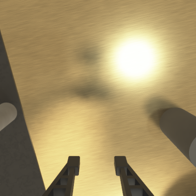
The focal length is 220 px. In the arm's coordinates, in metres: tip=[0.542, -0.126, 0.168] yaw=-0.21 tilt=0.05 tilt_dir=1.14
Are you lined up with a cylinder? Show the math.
Cylinder: pixel (194, 139)
Going straight down, the gripper lands at: (94, 117)
Gap right in the image: about 0.085 m
Gap up in the image: about 0.004 m
Image right, in the arm's axes = (cos(yaw), sin(yaw)) = (cos(-0.21), sin(-0.21)) = (0.978, -0.208)
Image up, in the arm's axes = (-sin(yaw), cos(yaw)) = (0.208, 0.978)
Move = gap right * image right + gap up * image up = 0.085 * (0.978, -0.208) + 0.004 * (0.208, 0.978) = (0.084, -0.014) m
Goal = tip + move = (0.542, -0.126) + (0.084, -0.014) = (0.626, -0.140) m
Length of the move = sqrt(0.084^2 + (-0.014)^2) = 0.085 m
Lined up (within 0.02 m)? 0.085 >= 0.02, so no
